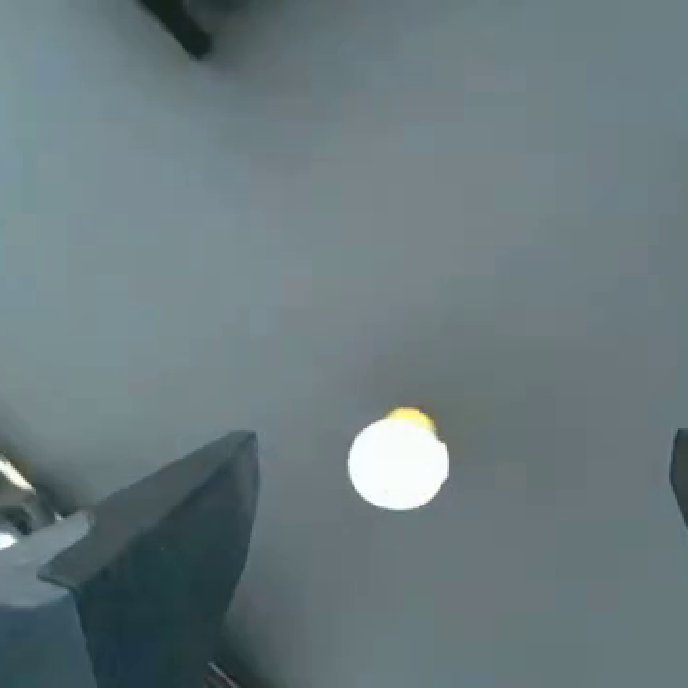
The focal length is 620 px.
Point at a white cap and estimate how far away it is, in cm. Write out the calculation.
Position in the image: (400, 465)
Edge pixels: (352, 486), (440, 439)
Apparent size = √((440 − 352)² + (486 − 439)²) = 100 px
Real size ≈ 3.0 cm
Depth = focal length × real size / apparent size = 620 × 3.0 / 100 = 18.6 cm
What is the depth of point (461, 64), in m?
0.243
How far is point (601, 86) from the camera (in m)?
0.241
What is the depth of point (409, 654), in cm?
24.9
